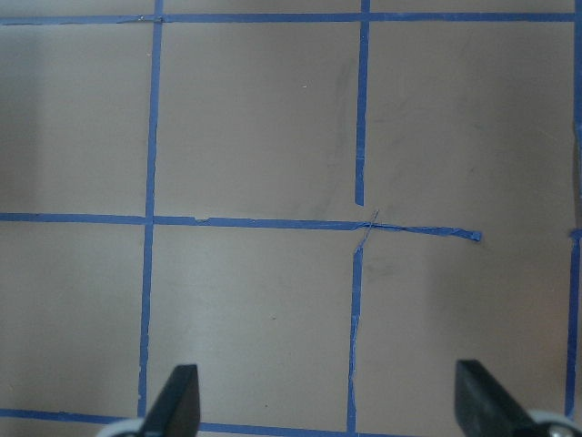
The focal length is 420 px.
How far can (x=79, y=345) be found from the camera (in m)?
0.50

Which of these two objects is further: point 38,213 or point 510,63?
point 38,213

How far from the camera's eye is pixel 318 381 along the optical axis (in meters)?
0.48

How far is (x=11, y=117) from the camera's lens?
0.51 meters

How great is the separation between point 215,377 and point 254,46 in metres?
0.39

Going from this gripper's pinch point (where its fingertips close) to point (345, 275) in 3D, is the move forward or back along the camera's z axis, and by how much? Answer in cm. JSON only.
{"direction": "forward", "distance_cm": 32.1}

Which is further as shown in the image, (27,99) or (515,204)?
(27,99)

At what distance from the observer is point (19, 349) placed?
0.51m

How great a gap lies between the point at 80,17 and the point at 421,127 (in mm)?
425

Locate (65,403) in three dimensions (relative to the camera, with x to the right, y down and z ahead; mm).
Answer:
(-273, 221, 505)

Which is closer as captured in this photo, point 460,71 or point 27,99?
point 460,71

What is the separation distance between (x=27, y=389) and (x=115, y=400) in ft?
0.37

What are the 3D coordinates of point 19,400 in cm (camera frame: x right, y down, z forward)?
(-33.1, 21.9, 50.9)

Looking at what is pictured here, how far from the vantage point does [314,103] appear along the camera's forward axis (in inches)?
19.07

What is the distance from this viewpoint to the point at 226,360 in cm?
49.0

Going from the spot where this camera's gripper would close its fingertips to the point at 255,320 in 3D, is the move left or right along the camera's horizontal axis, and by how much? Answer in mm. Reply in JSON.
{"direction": "left", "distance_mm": 55}

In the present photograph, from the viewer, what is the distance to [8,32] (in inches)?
20.17

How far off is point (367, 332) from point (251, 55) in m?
0.35

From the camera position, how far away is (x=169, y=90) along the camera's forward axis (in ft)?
1.63

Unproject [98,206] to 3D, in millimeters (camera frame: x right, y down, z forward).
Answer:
(-230, -16, 503)

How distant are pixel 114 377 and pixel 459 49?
550 millimetres

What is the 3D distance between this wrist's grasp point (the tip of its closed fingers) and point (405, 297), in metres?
0.34

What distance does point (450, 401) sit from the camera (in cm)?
47.1

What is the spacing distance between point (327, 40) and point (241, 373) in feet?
1.30

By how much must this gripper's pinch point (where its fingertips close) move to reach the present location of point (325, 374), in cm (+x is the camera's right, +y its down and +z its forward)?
(2.5, 11.9, 32.1)
